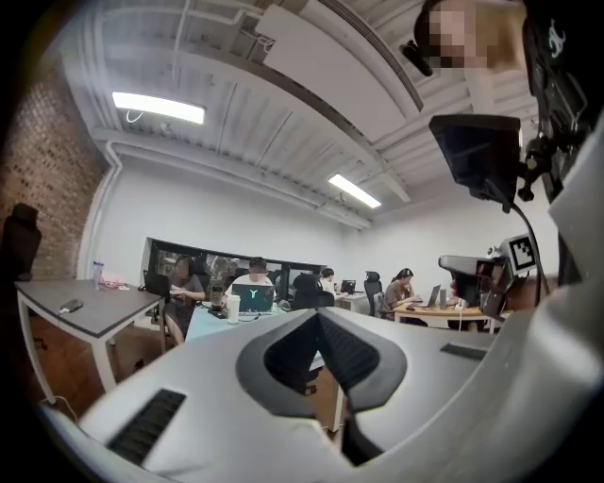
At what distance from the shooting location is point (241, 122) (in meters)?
1.507

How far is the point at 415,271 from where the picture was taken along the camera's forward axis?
2.466 meters

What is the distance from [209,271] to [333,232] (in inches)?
117.76

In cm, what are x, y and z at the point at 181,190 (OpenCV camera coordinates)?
(-212.7, -84.8, 190.4)

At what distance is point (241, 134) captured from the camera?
1.700m

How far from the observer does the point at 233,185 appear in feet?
8.019

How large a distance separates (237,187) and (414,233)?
3734 mm

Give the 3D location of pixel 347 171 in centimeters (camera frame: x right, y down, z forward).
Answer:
(76.1, -125.5, 240.7)

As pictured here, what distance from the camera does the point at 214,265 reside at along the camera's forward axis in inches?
87.20

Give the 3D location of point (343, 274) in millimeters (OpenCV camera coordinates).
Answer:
(1010, 947, 3772)

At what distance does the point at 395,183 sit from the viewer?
6.909 ft

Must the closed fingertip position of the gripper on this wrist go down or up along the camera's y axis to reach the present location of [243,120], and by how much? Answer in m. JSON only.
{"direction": "up", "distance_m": 1.654}

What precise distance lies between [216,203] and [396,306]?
3251mm

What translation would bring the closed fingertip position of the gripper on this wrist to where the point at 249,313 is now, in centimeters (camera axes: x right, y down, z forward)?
(-47.7, 56.3, 94.7)

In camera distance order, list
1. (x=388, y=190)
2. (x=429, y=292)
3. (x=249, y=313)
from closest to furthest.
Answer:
1. (x=249, y=313)
2. (x=429, y=292)
3. (x=388, y=190)

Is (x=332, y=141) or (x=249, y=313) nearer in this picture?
(x=249, y=313)

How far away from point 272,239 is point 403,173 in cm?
285.8

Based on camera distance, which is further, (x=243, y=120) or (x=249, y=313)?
(x=243, y=120)

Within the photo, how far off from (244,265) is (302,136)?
2.360 meters

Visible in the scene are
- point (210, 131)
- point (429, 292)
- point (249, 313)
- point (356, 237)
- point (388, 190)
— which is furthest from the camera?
point (356, 237)

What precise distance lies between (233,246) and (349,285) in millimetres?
2279

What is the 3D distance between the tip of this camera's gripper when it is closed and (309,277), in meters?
1.085

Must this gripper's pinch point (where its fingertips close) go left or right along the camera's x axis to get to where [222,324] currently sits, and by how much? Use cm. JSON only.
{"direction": "left", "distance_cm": 54.6}

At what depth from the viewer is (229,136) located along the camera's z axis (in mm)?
1708

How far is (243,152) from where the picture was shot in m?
2.045

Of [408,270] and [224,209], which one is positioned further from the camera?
[224,209]

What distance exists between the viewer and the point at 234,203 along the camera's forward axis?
243.3 centimetres
